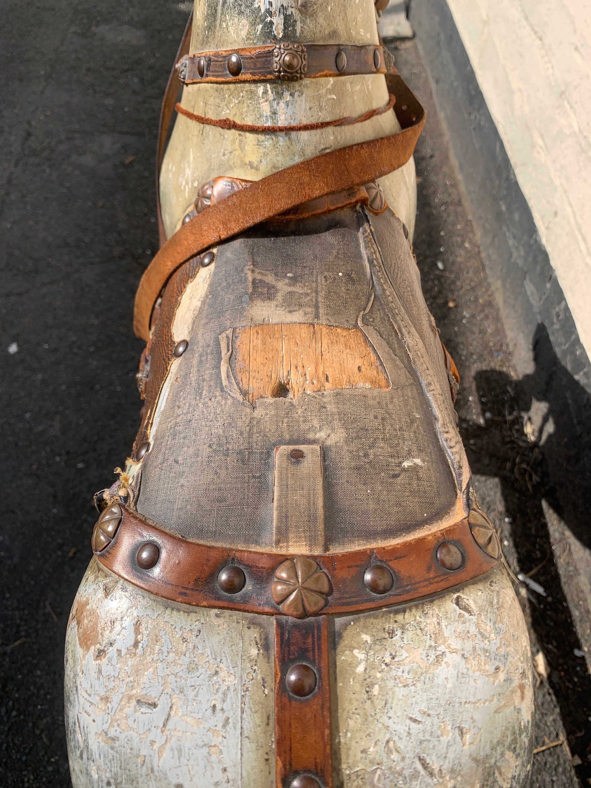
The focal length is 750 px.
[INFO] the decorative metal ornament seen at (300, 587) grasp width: 3 centimeters.
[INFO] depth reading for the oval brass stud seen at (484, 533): 40 centimeters.
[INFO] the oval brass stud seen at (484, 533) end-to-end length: 3 centimeters.
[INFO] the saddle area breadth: 18 centimeters.
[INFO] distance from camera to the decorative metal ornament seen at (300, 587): 36 centimeters.
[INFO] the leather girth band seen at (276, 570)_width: 3 centimeters.
